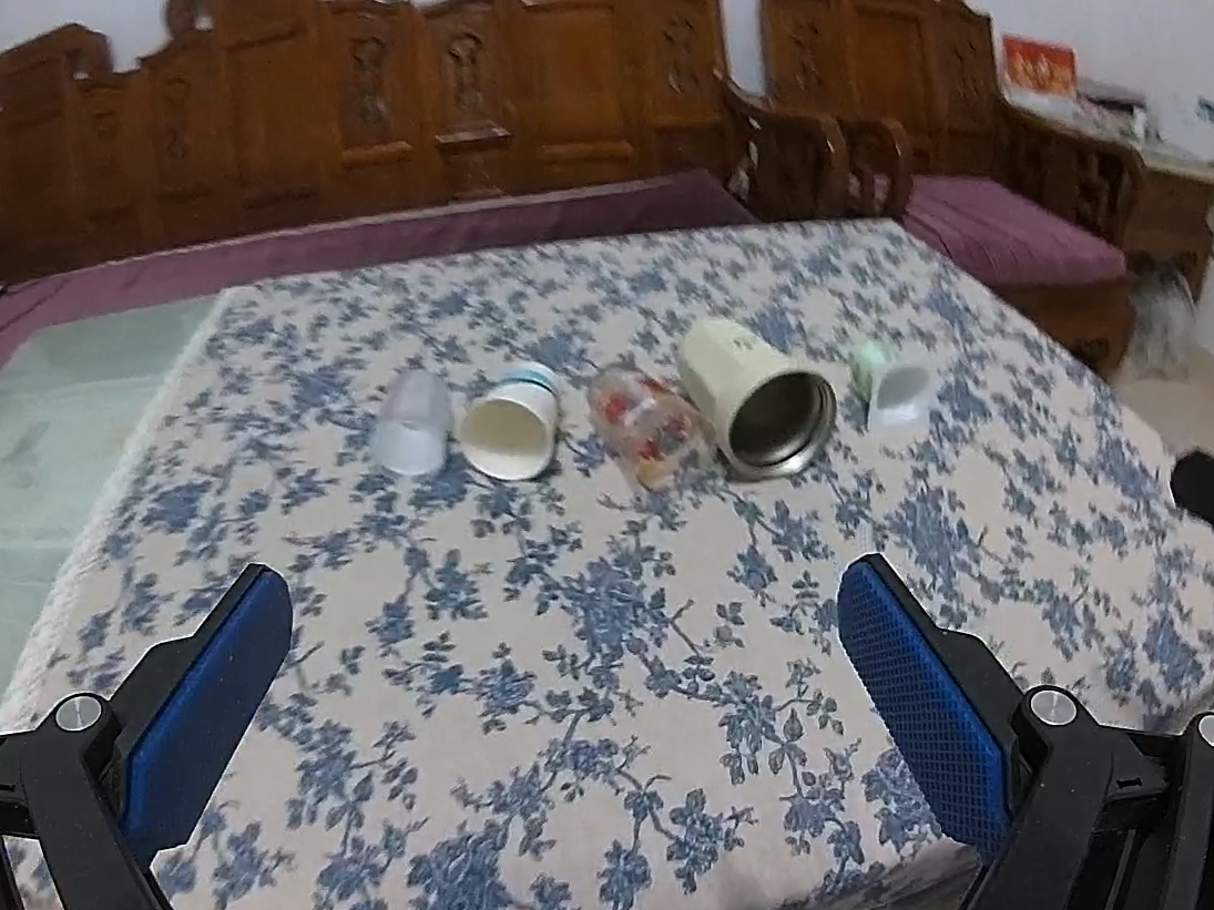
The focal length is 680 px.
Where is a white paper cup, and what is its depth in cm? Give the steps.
Pixel: (509, 428)
Edge pixels: (465, 413), (558, 428)
Apparent size = sqrt((558 - 465)**2 + (428 - 413)**2) = 94 px
True size ~ 7.0 cm
Distance = focal length * true size / apparent size = 680 * 7.0 / 94 = 50.6 cm
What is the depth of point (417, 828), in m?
0.282
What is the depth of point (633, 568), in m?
0.433
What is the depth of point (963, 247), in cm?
107.5
